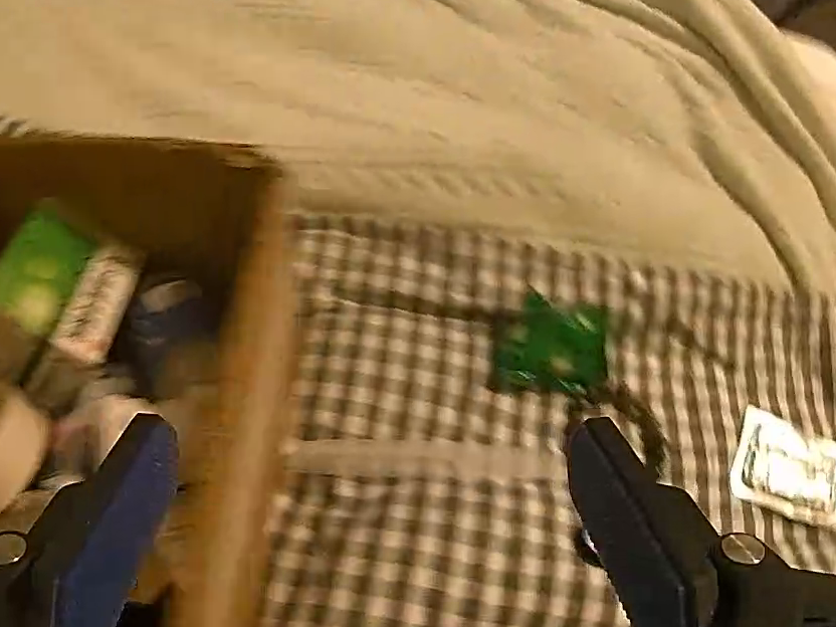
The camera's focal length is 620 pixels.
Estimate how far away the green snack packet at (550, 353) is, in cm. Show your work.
Actual size ≈ 5.6 cm
Edge pixels: (547, 390), (556, 305)
Size in pixels = √((556 − 547)² + (390 − 305)²) = 85 px
Depth = focal length × actual size ÷ size in pixels = 620 × 5.6 ÷ 85 = 40.8 cm
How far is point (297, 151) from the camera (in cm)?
47.3
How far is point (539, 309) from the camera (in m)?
0.392
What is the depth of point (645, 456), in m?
0.354
